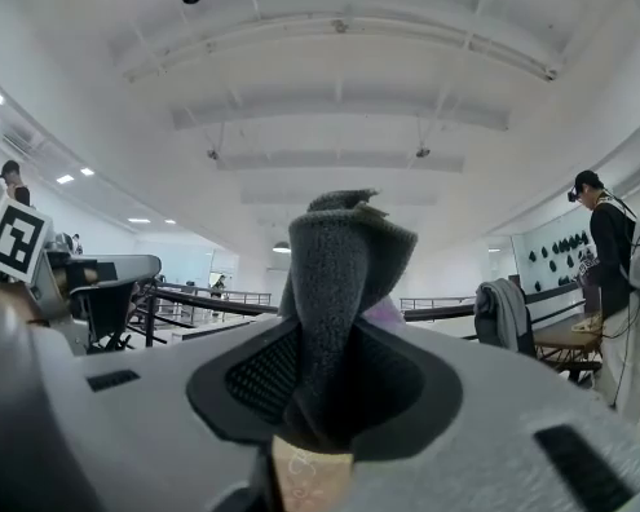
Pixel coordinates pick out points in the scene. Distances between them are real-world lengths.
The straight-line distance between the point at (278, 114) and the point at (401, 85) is 1.78m.
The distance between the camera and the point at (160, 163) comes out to 2.95m.
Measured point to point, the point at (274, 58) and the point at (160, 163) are 3.04m apart.
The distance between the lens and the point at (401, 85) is 1.83m.
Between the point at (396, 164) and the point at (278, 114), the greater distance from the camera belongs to the point at (396, 164).
